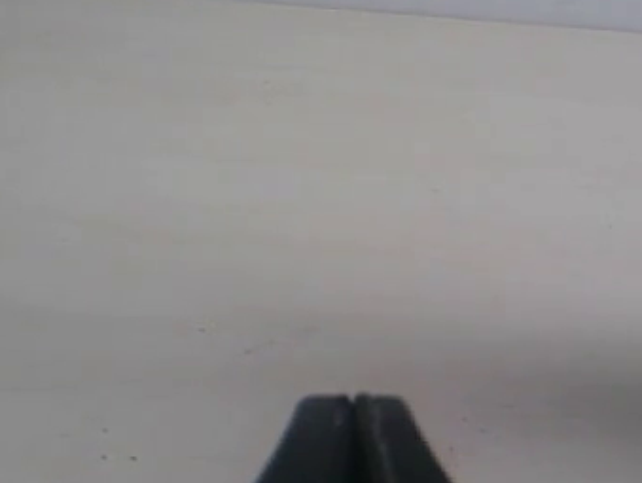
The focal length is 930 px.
Looking through the camera, the spot at (601, 182) is about 50.6 cm away.
Weighing the spot at (158, 27) against the spot at (563, 474) for camera distance, the nearer is the spot at (563, 474).
The estimated depth of the spot at (46, 239) from the camera is 43.2 cm.
